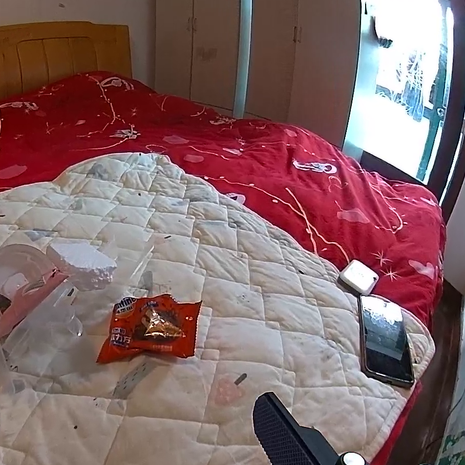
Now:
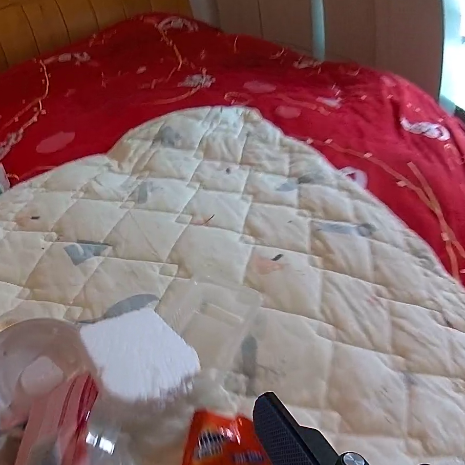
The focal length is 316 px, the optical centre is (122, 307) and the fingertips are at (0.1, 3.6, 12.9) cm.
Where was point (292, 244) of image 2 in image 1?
[179, 232]
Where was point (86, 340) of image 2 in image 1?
[54, 247]
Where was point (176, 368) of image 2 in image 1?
[105, 263]
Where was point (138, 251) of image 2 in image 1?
[76, 233]
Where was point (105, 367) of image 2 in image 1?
[66, 256]
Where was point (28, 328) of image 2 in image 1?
[11, 253]
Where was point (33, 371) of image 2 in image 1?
[13, 281]
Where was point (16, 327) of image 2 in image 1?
[4, 250]
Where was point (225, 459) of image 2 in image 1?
[136, 312]
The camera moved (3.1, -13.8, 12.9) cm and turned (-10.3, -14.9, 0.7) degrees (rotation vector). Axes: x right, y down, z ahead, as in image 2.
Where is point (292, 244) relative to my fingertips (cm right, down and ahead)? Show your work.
In image 1: (179, 232)
Lens distortion: large, but it has little effect on this depth
Corrected for the turn = (179, 232) rotated by (10.3, 14.9, -0.7) degrees = (276, 157)
Parallax in y = 157 − 244 = -87 px
Pixels from centre = 157 − 307 = -150 px
Depth = (focal length × move down − pixels from centre × move ahead) / parallax = (316 × (-13.8) − (-150) × 12.9) / (-87) = (-4360.8 − (-1935)) / (-87) = -2425.8 / (-87) = 27.9 cm
Right of the camera ≈ 17.0 cm
Down from the camera ≈ -6.3 cm
From the fingertips = (right, down, depth) − fingertips = (17.0, -6.3, 27.9) − (0.1, 3.6, 12.9) = (16.9, -9.9, 15.0) cm
Between the fingers? no
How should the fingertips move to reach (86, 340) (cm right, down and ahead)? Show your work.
In image 1: (54, 247)
Lens distortion: small
Corrected for the turn = (54, 247) rotated by (10.3, 14.9, -0.7) degrees = (135, 188)
Parallax in y = 188 − 340 = -152 px
Pixels from centre = 188 − 307 = -119 px
Depth = (focal length × move down − pixels from centre × move ahead) / parallax = (316 × (-13.8) − (-119) × 12.9) / (-152) = (-4360.8 − (-1535.1)) / (-152) = -2825.7 / (-152) = 18.6 cm
Right of the camera = (x − centre x) × depth / focal length = (86 − 122) × 18.6 / 316 = -2.1 cm
Down from the camera = (y − centre y) × depth / focal length = (340 − 307) × 18.6 / 316 = 1.9 cm
From the fingertips = (right, down, depth) − fingertips = (-2.1, 1.9, 18.6) − (0.1, 3.6, 12.9) = (-2.2, -1.7, 5.7) cm
Between the fingers? no
